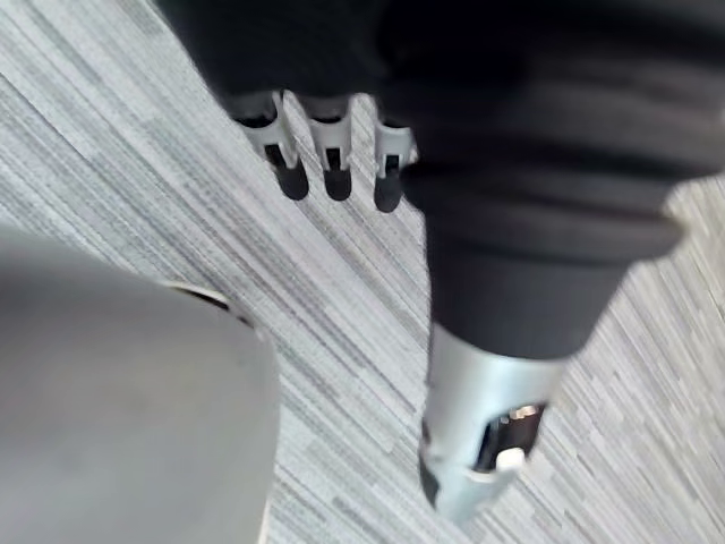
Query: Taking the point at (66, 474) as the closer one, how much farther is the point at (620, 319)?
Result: 0.952 m
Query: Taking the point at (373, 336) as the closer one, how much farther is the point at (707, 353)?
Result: 0.639 m
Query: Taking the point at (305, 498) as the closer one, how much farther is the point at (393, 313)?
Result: 0.126 m
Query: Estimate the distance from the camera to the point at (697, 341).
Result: 1.275 m
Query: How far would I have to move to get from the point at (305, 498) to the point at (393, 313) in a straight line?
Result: 0.353 m
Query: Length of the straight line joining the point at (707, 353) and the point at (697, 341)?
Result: 0.086 m
